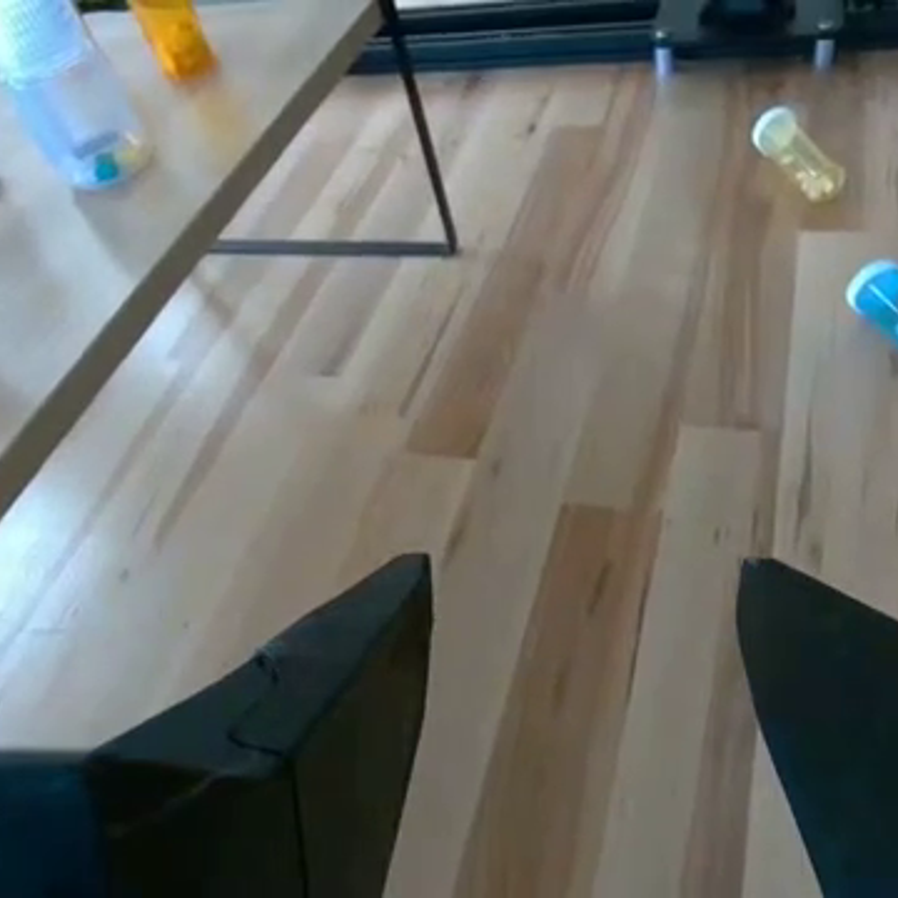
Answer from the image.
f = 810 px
Exercise: find the lateral displacement from the fingertips to the ribbed white cap located at (31,36).
=> 17.8 centimeters to the left
Exercise: find the lateral displacement from the fingertips to the amber-yellow bottle located at (190,63).
=> 15.5 centimeters to the left
How far forward must the end effector still travel before its fingertips come level with the ribbed white cap located at (31,36)?
=> 20.4 centimeters
As viewed from the wrist camera, by how much is the amber-yellow bottle located at (190,63) above or below the gripper's line?
=> 9.6 centimeters up
